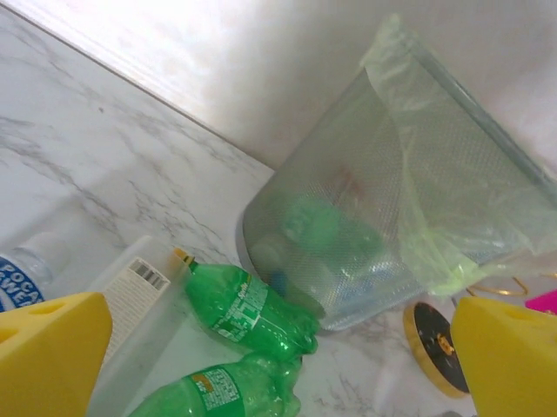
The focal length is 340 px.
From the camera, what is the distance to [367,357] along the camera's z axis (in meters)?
0.45

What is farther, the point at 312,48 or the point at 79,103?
the point at 312,48

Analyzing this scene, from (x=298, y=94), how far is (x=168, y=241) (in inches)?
11.72

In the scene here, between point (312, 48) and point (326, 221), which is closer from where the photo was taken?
point (326, 221)

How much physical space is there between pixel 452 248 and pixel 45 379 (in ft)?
0.94

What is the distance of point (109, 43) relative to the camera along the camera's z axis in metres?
0.46

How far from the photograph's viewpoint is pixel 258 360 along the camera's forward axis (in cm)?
28.1

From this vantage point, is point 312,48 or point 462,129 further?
point 312,48

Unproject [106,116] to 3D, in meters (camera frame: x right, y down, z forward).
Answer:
(-0.208, -0.110, 0.412)

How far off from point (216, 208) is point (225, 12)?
0.25 metres

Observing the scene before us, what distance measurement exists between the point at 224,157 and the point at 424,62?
33.2 cm

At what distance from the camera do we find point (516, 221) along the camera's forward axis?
0.815 feet

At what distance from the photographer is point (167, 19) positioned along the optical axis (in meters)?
0.44

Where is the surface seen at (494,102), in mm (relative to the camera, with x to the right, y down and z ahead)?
(344, -166, 534)

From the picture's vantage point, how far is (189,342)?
0.30 m

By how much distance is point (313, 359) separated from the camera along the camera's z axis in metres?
0.39

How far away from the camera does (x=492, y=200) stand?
244mm

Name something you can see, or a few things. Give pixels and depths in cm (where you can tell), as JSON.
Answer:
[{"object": "clear white-labelled bottle", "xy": [130, 295]}, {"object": "green bottles", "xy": [248, 308], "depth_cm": 29.6}]
